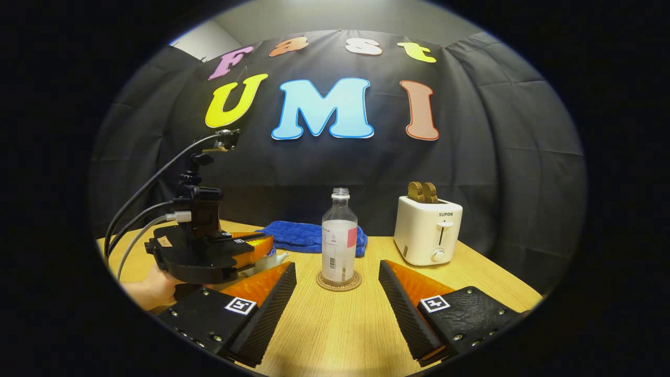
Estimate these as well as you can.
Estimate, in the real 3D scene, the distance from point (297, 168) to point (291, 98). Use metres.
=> About 0.318 metres, straight-line.
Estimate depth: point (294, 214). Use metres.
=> That's 0.581 metres.
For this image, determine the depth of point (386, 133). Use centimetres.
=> I'd say 54.0 centimetres.
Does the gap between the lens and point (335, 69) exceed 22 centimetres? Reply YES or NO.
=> YES
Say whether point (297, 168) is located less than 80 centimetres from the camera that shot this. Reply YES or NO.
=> YES
